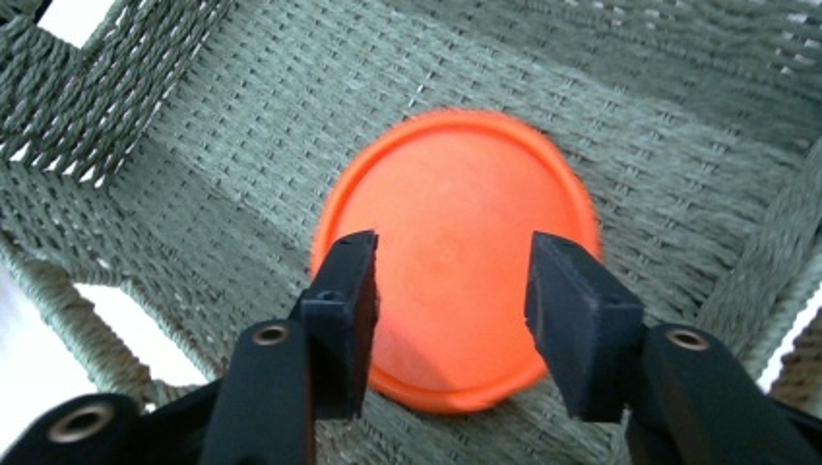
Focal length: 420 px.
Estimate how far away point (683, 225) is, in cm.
19.7
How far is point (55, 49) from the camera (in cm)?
25.4
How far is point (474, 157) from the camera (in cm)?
22.0
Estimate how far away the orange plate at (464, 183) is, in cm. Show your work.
Real span ≈ 14.8 cm
Edges: (397, 126), (527, 386)
Span in pixels = √((527 - 397)² + (386 - 126)²) = 291 px
Distance from the camera = focal length · real span / span in pixels = 420 · 14.8 / 291 = 21.4 cm
